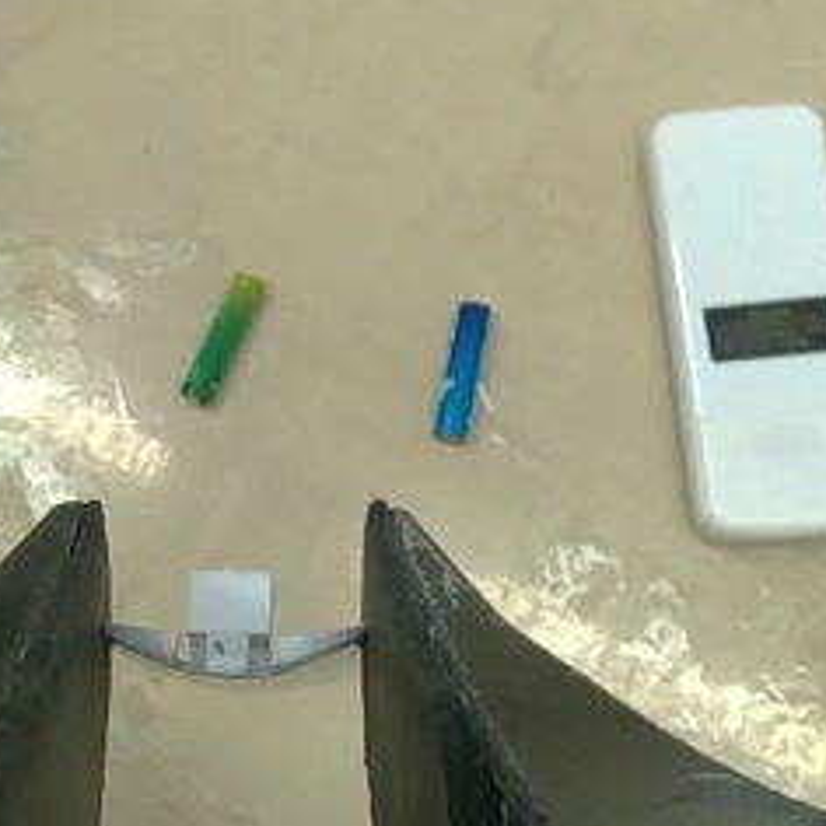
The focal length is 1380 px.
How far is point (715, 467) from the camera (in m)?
0.393
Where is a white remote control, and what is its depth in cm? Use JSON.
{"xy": [757, 278], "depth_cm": 40.6}
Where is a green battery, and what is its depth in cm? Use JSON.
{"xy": [243, 299], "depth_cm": 43.5}
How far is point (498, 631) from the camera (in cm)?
10.8
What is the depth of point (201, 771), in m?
0.404
